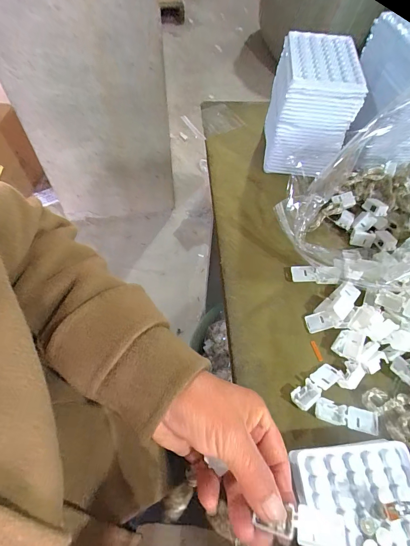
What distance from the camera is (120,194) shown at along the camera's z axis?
1.207 metres

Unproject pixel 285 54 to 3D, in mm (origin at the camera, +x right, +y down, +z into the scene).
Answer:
(102, -279, 403)

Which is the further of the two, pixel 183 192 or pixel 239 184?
pixel 183 192

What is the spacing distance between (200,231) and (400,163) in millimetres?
849

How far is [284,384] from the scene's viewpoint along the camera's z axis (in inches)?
12.37

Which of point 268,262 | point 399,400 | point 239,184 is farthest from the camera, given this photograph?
point 239,184

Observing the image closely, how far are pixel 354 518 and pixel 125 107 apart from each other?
1.014 m

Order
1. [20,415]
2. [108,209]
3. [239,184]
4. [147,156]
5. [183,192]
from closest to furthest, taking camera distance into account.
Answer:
1. [20,415]
2. [239,184]
3. [147,156]
4. [108,209]
5. [183,192]

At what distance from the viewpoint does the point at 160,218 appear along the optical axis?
1.307 m

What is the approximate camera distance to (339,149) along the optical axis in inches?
16.24

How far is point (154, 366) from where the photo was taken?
22.1 centimetres

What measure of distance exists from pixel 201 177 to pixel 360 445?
4.307 feet

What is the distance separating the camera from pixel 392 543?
0.228m

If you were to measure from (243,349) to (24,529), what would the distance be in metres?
0.225

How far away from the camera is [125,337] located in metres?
0.229

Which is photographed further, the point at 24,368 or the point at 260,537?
the point at 260,537

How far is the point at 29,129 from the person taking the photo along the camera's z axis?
37.05 inches

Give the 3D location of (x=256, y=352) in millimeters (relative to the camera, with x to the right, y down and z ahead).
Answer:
(54, 84, 334)

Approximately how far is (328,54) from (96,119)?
2.383 ft

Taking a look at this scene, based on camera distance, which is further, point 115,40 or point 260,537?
point 115,40

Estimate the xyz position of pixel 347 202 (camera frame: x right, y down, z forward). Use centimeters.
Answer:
(18.2, -9.0, 40.5)

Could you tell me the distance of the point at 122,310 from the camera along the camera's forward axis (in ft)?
0.824

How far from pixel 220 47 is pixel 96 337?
1.710 meters
